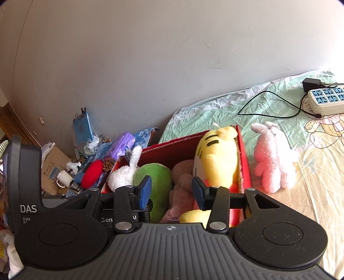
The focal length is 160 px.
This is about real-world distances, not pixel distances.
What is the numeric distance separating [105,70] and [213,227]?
0.847m

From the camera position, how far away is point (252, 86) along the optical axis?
1.847ft

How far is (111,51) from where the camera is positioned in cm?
63.6

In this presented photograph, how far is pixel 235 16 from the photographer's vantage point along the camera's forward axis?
1.333 feet

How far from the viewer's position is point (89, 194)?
79mm

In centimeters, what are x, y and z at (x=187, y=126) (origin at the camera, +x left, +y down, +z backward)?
(-5.9, -4.9, -59.6)

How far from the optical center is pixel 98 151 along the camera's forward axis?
0.971m

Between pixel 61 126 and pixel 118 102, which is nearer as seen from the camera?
pixel 118 102

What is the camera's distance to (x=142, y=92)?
2.465 feet

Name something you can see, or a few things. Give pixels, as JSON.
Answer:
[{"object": "power strip", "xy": [326, 100]}]

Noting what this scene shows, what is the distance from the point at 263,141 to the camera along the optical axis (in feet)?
0.903

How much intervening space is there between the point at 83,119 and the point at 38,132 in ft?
4.205

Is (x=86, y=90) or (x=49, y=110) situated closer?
(x=86, y=90)

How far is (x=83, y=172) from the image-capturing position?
0.862 metres

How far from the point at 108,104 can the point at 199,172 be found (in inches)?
31.74

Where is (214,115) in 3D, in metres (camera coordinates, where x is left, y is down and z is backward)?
(-0.154, -0.088, -0.562)

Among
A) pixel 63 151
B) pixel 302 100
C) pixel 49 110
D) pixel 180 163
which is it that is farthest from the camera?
pixel 63 151

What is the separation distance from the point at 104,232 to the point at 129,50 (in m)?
0.730
